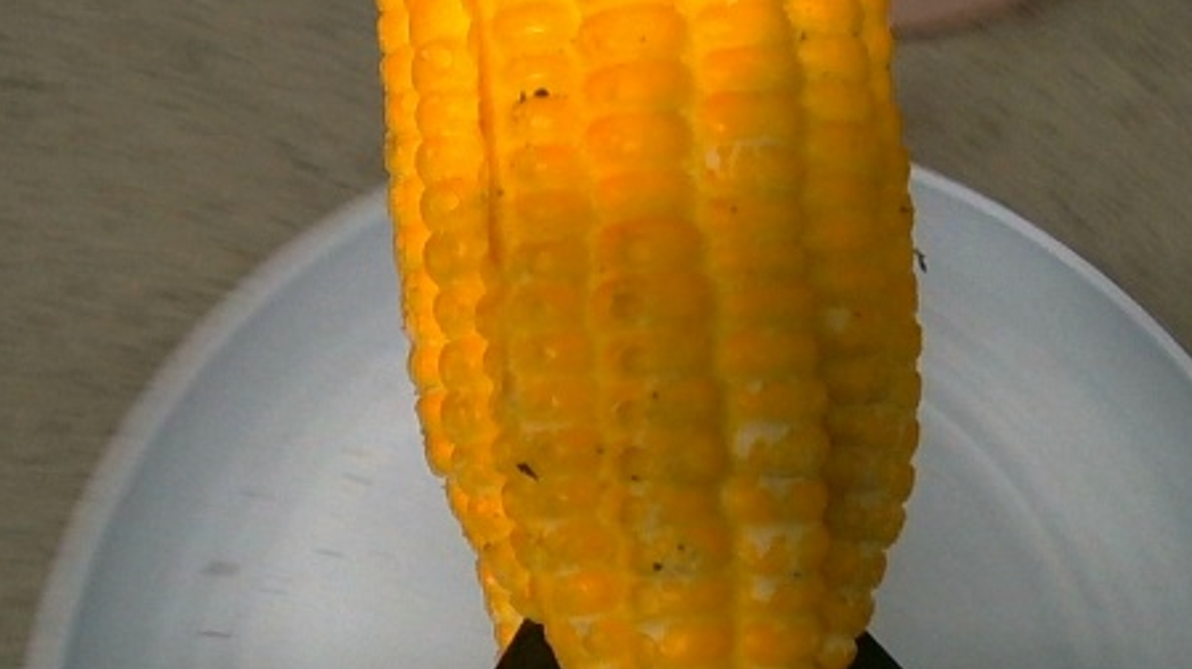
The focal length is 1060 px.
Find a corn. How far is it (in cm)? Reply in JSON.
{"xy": [649, 160], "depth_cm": 7.9}
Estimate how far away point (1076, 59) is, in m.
0.242
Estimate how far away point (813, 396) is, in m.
0.079
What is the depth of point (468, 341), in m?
0.089
